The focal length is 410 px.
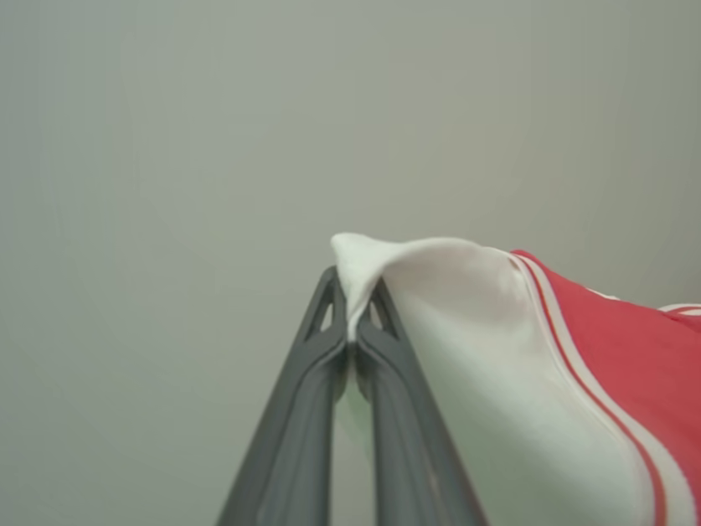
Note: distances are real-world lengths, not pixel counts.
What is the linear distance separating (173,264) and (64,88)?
176 mm

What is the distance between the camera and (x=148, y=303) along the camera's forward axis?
0.373 metres

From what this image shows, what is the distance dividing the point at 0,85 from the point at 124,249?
0.172 m

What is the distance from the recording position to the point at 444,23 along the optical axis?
1.272 feet

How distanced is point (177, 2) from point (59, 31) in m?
0.101

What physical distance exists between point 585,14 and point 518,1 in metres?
0.074

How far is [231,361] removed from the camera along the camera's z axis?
0.411 meters

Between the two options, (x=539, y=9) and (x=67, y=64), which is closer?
(x=67, y=64)

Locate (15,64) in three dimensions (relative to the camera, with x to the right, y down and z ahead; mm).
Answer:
(-282, -167, 317)

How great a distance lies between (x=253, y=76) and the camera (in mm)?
355

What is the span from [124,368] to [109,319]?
0.052 metres

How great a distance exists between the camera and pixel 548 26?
16.03 inches

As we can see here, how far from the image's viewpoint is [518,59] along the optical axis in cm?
41.1

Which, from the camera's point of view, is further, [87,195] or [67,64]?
[87,195]

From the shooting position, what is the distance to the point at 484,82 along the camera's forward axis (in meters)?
0.417

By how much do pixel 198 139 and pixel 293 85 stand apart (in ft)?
0.329

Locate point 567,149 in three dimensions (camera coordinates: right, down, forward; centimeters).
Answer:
(24.0, -12.7, 45.6)

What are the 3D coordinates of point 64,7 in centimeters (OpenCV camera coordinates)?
(-23.9, -21.5, 31.7)

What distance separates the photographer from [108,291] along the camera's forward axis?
36.2 cm

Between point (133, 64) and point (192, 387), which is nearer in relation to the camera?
point (133, 64)

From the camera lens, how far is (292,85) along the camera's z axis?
1.191 feet
